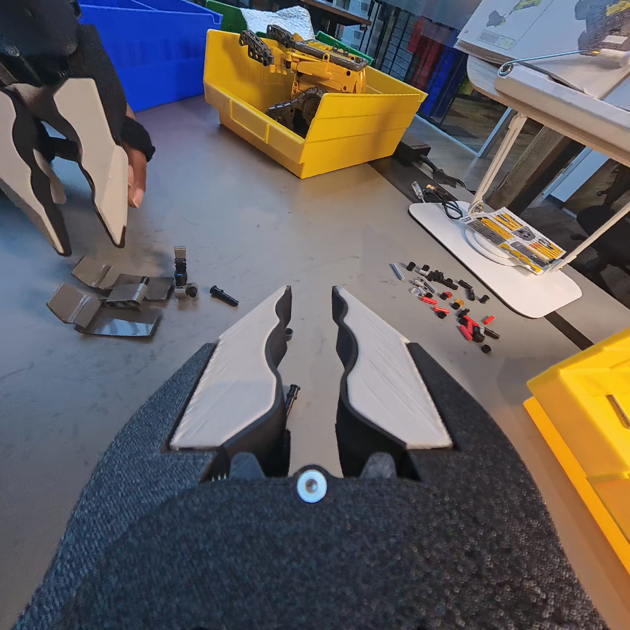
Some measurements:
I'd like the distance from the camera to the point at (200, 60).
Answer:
Estimated at 43.2 cm.
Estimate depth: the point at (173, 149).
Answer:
I'd say 34.1 cm.
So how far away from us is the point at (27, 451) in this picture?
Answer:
About 13.0 cm.
